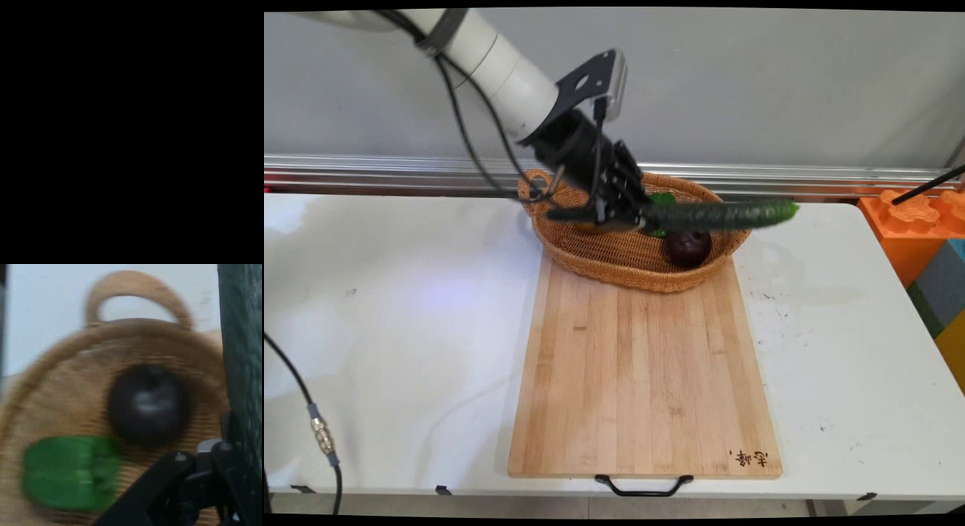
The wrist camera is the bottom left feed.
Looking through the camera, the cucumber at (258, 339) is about 15.8 centimetres away.
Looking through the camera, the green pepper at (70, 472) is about 34.4 centimetres away.
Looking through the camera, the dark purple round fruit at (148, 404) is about 34.8 centimetres away.
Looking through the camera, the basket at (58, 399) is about 38.3 centimetres away.
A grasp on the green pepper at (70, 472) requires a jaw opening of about 8.3 centimetres.
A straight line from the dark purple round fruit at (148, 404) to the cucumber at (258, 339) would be 20.5 centimetres long.
